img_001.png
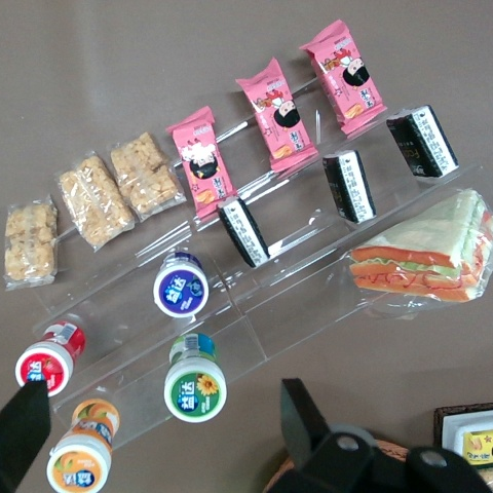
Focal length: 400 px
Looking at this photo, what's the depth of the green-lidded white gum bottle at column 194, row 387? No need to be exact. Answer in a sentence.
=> The z-distance from the camera to the green-lidded white gum bottle at column 194, row 387 is 343 mm.
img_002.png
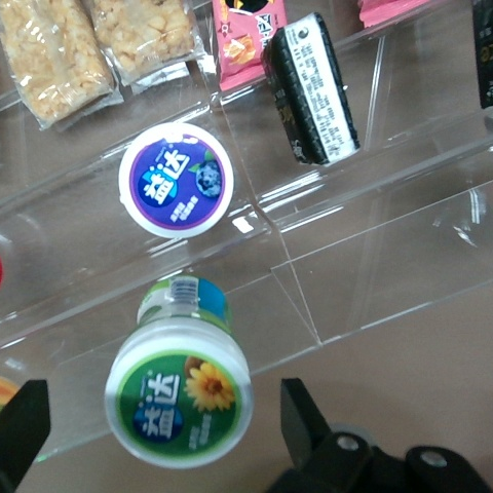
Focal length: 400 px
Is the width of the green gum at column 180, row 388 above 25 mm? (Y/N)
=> Y
